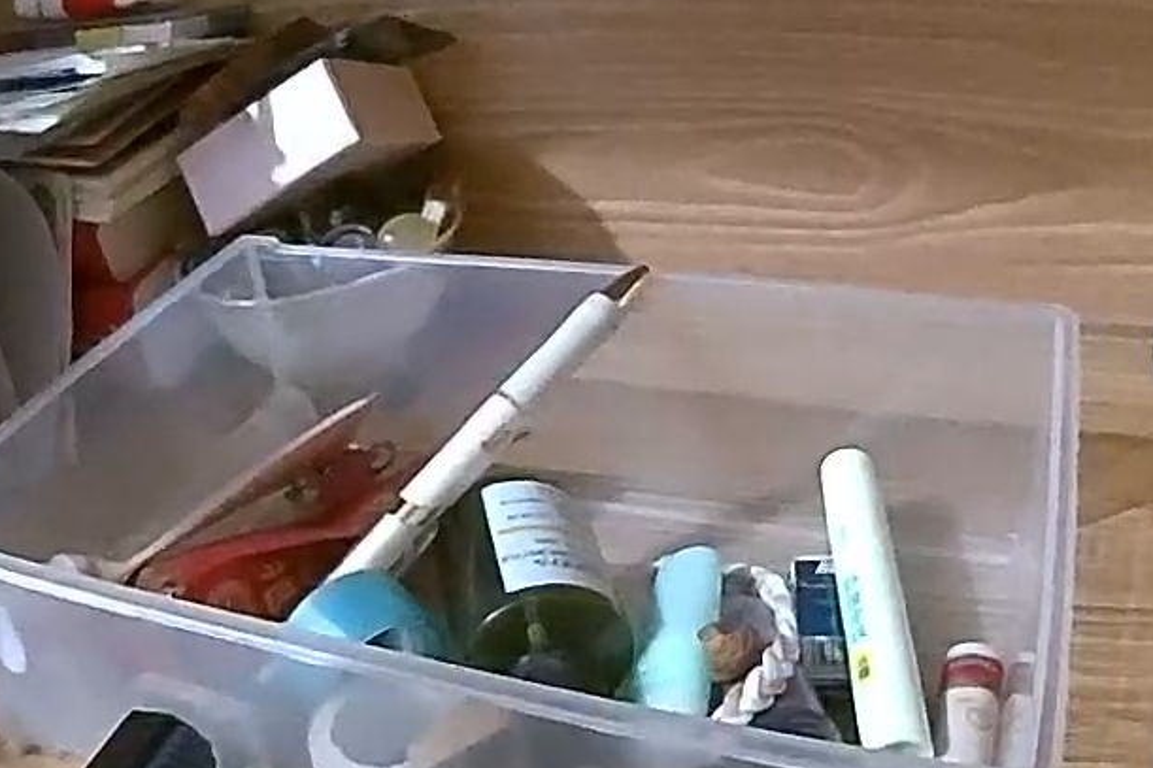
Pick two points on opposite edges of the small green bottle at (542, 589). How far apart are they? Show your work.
True span ≈ 3.6 cm
Edge pixels: (450, 605), (602, 579)
Span in the image = √((602 - 450)² + (605 - 579)²) = 154 px
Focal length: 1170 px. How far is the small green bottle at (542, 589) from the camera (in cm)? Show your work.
Depth = focal length · true span / span in the image = 1170 · 3.6 / 154 = 27.4 cm
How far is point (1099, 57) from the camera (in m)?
0.377
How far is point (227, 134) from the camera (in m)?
0.384
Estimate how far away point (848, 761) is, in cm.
17.4
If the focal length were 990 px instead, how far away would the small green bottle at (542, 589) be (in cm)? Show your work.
Depth = focal length · true span / span in the image = 990 · 3.6 / 154 = 23.1 cm
